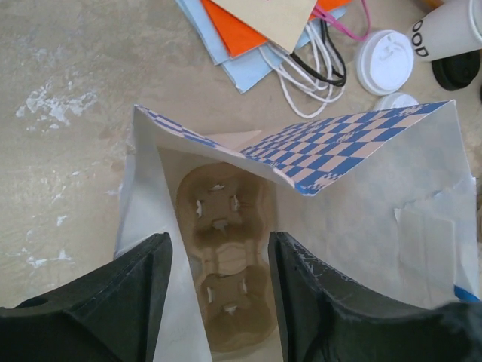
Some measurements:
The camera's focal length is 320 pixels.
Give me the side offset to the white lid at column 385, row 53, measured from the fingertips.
For the fingers to line up with the white lid at column 385, row 53, the hand should shift 21.5 cm to the right.
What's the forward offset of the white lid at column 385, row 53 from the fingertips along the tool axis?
Depth-wise, along the approach, the white lid at column 385, row 53 lies in front of the fingers by 35.9 cm.
